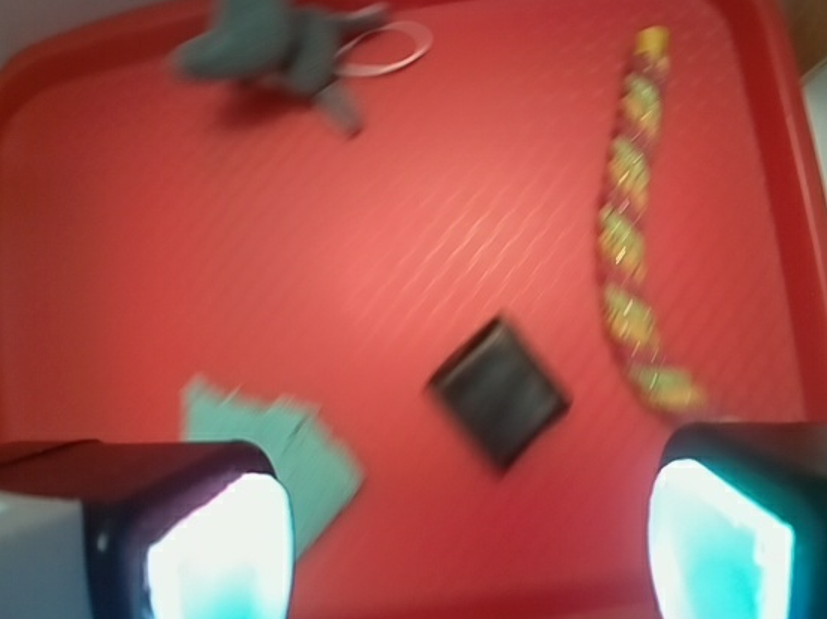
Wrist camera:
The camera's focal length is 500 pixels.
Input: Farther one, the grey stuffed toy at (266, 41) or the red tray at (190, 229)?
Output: Between the grey stuffed toy at (266, 41) and the red tray at (190, 229), the greater distance from the camera belongs to the red tray.
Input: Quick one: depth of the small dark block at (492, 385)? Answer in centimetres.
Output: The z-distance from the camera to the small dark block at (492, 385) is 19.3cm.
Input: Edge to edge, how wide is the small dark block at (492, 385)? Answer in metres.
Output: The real width of the small dark block at (492, 385) is roughly 0.038m.
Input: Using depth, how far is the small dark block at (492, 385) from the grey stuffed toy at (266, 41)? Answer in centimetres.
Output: The segment joining the small dark block at (492, 385) and the grey stuffed toy at (266, 41) has a length of 15.7cm.
